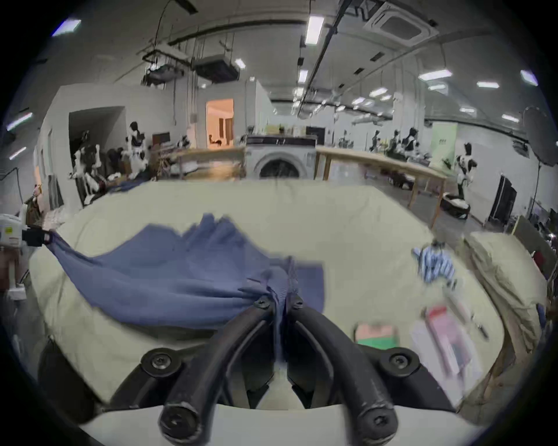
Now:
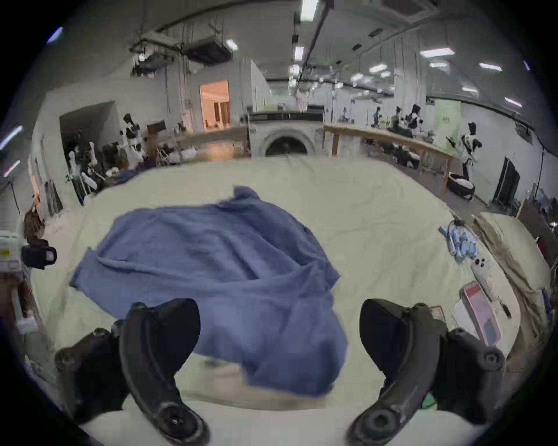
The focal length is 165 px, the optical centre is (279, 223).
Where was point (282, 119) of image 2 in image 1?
[276, 143]
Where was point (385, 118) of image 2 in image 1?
[383, 141]
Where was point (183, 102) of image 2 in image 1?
[189, 116]
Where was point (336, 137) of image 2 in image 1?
[329, 161]
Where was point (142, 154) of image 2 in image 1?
[145, 162]
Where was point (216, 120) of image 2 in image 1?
[220, 136]
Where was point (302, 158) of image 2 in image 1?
[290, 183]
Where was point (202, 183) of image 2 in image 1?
[194, 202]
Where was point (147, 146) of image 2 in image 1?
[150, 155]
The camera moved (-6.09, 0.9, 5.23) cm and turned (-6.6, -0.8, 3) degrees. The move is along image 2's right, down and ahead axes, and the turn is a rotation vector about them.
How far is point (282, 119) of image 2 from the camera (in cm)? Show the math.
In image 1: (276, 143)
Lens distortion: too large to triangulate
Depth ≈ 108.8 cm
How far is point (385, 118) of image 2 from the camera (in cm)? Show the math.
In image 1: (383, 141)
Lens distortion: too large to triangulate
Depth ≈ 448.3 cm
